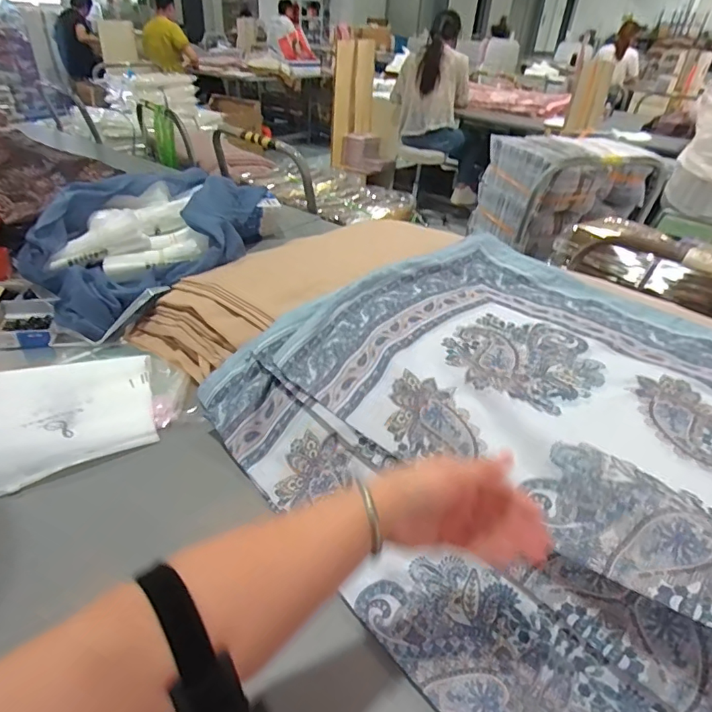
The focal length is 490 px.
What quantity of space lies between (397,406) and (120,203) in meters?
0.787

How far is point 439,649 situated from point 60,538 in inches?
17.91

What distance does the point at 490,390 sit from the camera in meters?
0.589

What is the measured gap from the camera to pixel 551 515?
471mm

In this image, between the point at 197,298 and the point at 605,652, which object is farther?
the point at 197,298

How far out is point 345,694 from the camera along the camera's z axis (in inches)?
16.46

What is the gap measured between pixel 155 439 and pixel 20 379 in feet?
0.828

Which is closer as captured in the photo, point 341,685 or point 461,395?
point 341,685

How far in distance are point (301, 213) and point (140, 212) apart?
42.3 cm

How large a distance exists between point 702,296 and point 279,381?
0.887 meters

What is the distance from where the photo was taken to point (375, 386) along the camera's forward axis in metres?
0.626

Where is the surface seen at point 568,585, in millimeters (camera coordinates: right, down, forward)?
(194, 210, 454)

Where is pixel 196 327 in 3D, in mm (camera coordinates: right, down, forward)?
(-253, -44, 766)

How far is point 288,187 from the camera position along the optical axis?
164.4 centimetres

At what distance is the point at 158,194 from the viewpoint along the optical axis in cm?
105.8

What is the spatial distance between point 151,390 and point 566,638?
0.602m

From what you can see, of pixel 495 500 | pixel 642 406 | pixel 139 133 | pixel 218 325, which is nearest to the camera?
pixel 495 500

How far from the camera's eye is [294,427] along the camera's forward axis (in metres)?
0.629

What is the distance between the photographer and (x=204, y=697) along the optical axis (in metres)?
0.269

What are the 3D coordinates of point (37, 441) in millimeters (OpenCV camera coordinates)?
(-413, 110, 616)

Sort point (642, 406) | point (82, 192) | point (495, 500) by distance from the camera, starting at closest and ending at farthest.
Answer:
point (495, 500), point (642, 406), point (82, 192)

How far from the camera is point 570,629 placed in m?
0.445
